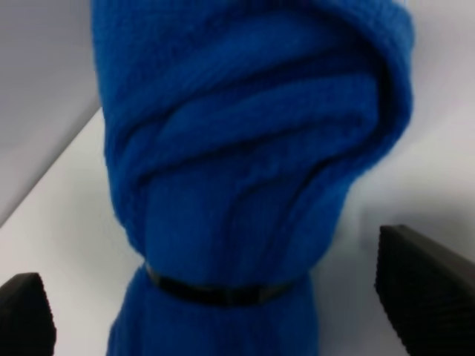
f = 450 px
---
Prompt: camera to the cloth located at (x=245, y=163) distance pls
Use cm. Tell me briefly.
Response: The camera is 10.4 centimetres from the cloth located at (x=245, y=163).

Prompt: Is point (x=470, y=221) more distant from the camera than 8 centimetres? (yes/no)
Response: Yes.

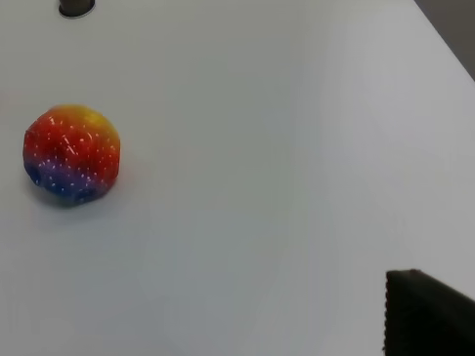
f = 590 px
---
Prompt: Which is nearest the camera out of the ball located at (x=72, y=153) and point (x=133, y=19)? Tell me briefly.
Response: Looks like the ball located at (x=72, y=153).

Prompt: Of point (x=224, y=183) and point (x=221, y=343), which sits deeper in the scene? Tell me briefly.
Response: Point (x=224, y=183) is more distant.

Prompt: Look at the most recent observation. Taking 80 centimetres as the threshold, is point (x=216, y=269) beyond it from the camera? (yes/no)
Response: No.

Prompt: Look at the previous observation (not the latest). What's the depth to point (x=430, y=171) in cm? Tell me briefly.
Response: About 12.7 centimetres.

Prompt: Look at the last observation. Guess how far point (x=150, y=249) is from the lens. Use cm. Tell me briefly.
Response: The camera is 39.6 centimetres from point (x=150, y=249).

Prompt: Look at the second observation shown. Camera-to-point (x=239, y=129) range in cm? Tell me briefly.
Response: The depth is 45.6 centimetres.

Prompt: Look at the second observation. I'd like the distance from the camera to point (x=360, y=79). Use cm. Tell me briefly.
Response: Roughly 47.5 centimetres from the viewpoint.

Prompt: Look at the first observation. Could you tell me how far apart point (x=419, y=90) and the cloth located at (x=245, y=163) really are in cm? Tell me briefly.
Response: That's roughly 5.7 centimetres.

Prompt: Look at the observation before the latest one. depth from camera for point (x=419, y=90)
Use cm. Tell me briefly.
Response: Approximately 12.5 centimetres.

